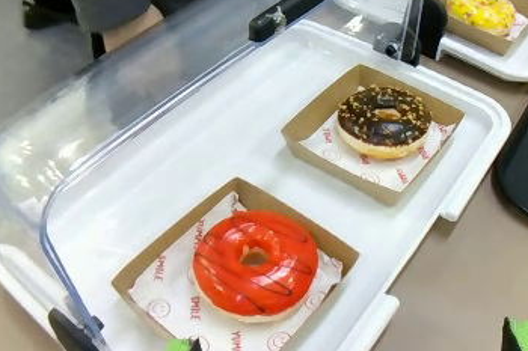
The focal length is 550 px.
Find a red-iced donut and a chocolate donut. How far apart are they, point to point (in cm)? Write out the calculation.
Red-iced donut: at (257, 259), depth ~ 41.2 cm
Chocolate donut: at (380, 121), depth ~ 53.2 cm
Gap across the image ~ 15.9 cm
Depth gap = 53.2 - 41.2 = 12.0 cm
Distance = sqrt(gap across the image**2 + depth gap**2) = sqrt(15.9**2 + 12.0**2) = 19.9 cm
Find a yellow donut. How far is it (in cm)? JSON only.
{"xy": [481, 8], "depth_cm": 69.2}
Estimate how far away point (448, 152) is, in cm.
53.9
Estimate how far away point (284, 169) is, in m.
0.508
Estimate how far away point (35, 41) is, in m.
2.036
